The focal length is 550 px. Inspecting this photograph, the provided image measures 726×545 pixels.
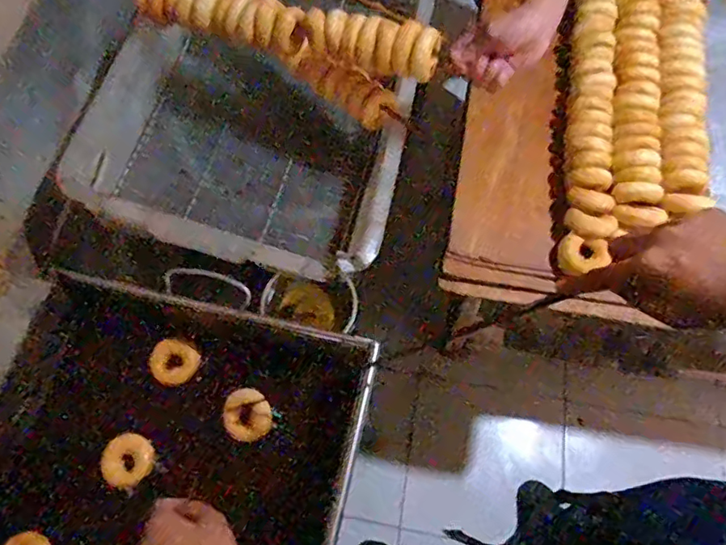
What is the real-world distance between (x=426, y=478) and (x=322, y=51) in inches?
40.43

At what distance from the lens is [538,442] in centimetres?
136.2

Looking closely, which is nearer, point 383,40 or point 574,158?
point 383,40

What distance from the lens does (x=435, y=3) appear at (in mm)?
1042

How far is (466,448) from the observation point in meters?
1.382

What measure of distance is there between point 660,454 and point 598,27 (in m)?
1.014

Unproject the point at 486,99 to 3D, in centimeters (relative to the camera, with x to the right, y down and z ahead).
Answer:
(20.8, -29.4, 93.6)

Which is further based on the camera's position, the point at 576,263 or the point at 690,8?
the point at 690,8

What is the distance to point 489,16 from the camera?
1.054 m

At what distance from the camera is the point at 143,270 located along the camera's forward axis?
76.7cm

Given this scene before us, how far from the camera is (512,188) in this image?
2.972ft

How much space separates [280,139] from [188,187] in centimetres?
17.5

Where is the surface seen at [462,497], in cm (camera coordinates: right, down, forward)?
(24.4, 55.3, 136.1)

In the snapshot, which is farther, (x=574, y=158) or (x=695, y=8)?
(x=695, y=8)

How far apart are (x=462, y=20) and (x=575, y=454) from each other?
1.033 meters

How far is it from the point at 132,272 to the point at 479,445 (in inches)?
38.32

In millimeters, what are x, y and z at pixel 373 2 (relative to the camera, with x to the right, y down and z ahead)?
(20, -506, 1023)

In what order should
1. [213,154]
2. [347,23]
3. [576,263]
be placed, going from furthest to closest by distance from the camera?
[213,154]
[576,263]
[347,23]

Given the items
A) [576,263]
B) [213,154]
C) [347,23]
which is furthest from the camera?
[213,154]

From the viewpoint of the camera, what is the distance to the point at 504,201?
0.898 m

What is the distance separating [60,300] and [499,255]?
0.649 m

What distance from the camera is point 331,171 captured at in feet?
2.913

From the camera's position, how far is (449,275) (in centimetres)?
85.8
